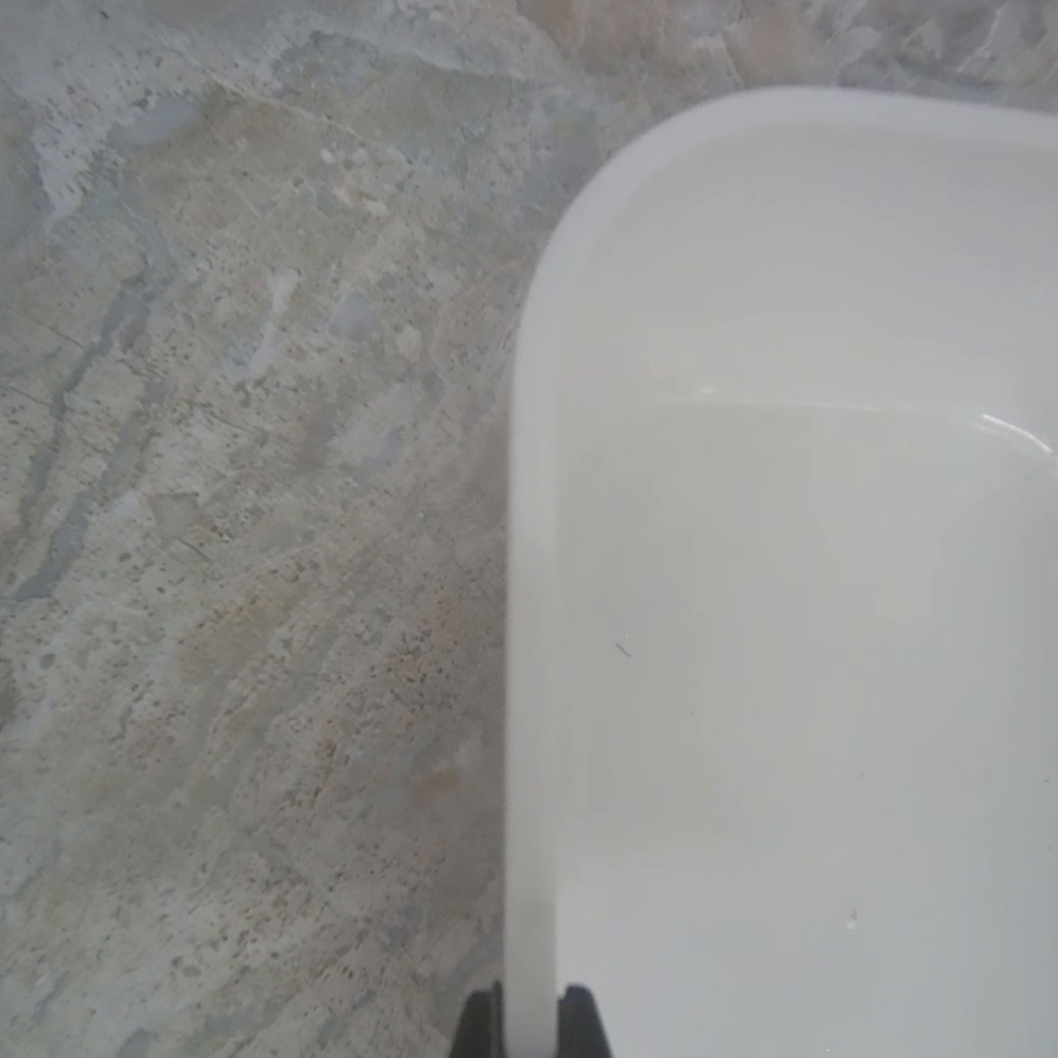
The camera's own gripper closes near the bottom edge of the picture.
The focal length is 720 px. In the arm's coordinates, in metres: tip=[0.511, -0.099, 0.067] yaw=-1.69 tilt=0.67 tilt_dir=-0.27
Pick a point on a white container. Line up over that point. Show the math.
White container: pixel (1033, 823)
Where the gripper would land: (485, 944)
Error right in the picture ≈ 0.118 m
Error up in the picture ≈ 0.020 m
Picture right, in the arm's axes = (cos(yaw), sin(yaw)) = (cos(-1.69), sin(-1.69)) = (-0.119, -0.993)
Picture up, in the arm's axes = (-sin(yaw), cos(yaw)) = (0.993, -0.119)
Move = error right × picture right + error up × picture up = 0.118 × (-0.119, -0.993) + 0.020 × (0.993, -0.119) = (0.006, -0.120) m
New position = tip + move = (0.511, -0.099) + (0.006, -0.120) = (0.517, -0.219) m
Distance to move = √(0.006² + (-0.120)²) = 0.120 m
Lined up to begin with (within 0.02 m)? 0.120 ≥ 0.02, so no
